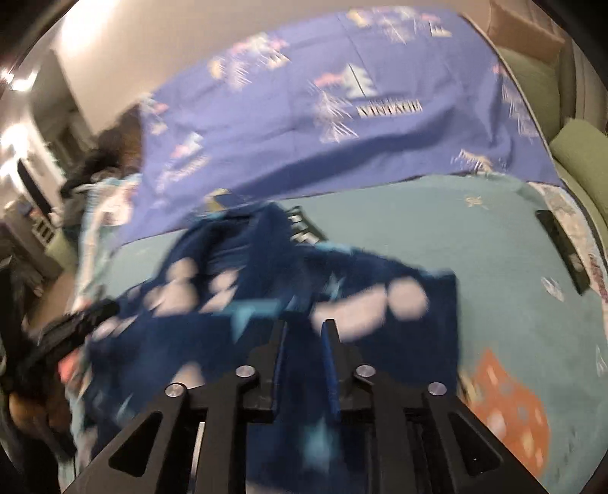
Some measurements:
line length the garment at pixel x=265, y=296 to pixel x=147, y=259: 318mm
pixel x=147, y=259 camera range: 364mm
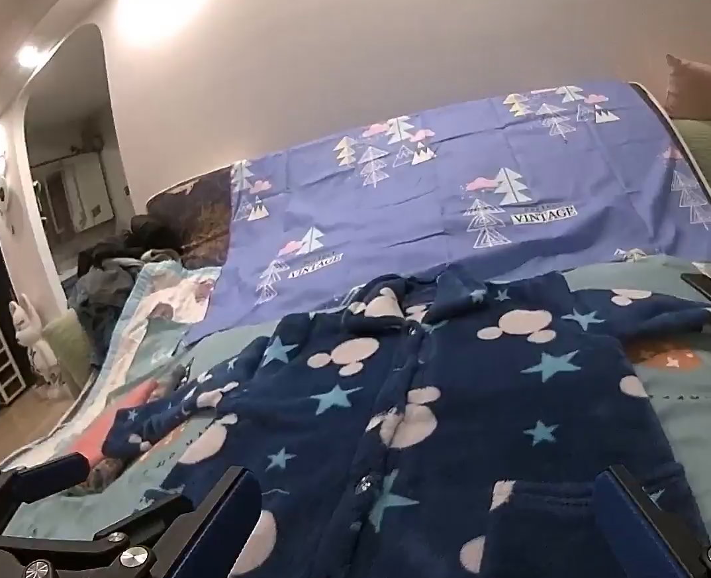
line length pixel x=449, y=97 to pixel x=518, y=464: 1366mm
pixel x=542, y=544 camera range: 167mm
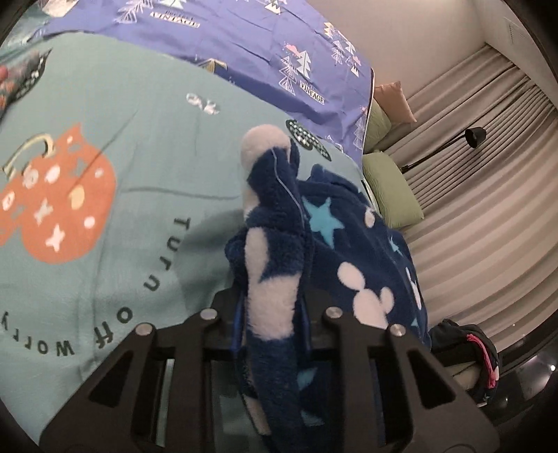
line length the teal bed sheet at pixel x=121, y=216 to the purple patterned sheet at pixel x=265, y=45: 771mm
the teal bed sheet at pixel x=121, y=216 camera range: 113mm
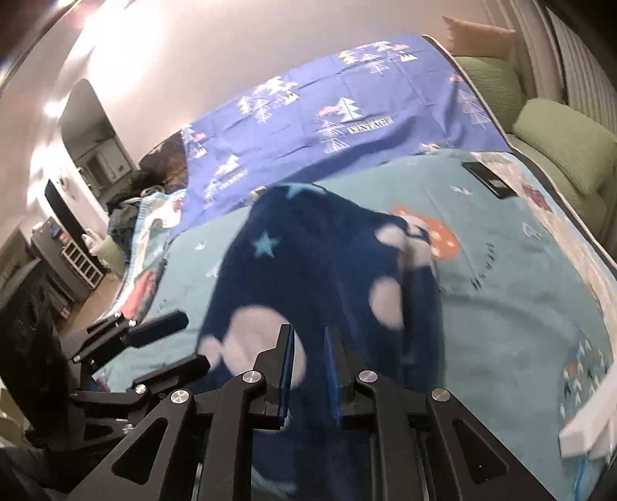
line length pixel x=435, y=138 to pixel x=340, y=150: 338mm
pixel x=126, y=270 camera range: 1045mm
